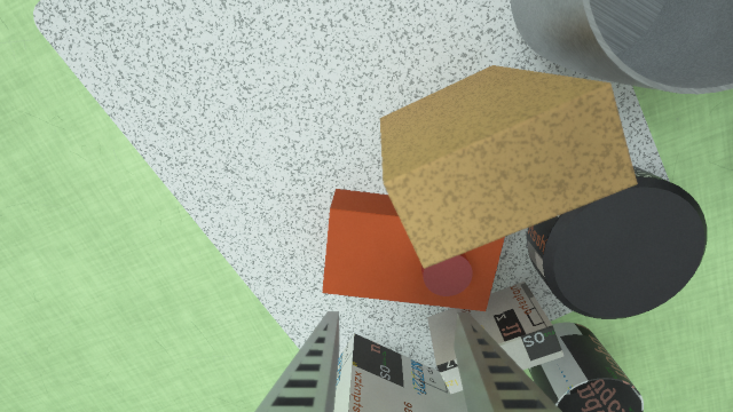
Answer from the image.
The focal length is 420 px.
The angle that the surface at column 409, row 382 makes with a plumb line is 0°.
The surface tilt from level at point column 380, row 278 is 0°.
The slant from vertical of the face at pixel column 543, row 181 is 90°.
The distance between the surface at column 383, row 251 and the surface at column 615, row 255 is 12.3cm.
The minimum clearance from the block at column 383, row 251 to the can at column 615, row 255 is 2.3cm.
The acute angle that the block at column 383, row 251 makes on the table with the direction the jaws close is 7°.
